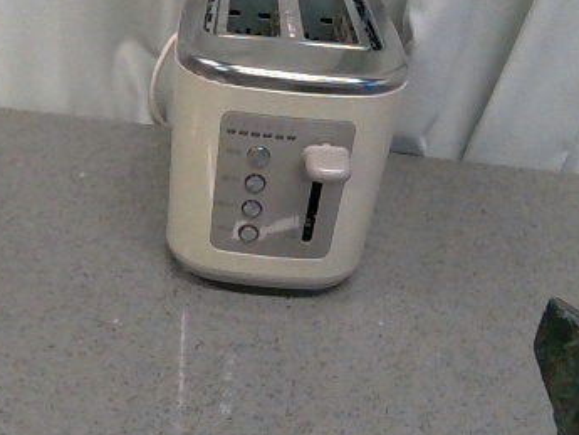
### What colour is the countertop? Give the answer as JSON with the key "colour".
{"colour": "grey"}

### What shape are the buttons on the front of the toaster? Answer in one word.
Round

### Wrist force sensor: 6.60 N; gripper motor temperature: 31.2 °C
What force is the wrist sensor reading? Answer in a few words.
6.60 N

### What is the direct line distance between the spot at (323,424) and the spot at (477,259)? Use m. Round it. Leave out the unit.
0.23

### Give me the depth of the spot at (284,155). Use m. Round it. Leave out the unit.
0.42

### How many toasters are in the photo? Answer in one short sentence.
There is one toaster.

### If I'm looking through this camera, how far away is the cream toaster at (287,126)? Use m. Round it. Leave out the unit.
0.41

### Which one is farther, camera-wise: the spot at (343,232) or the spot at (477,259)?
spot at (477,259)

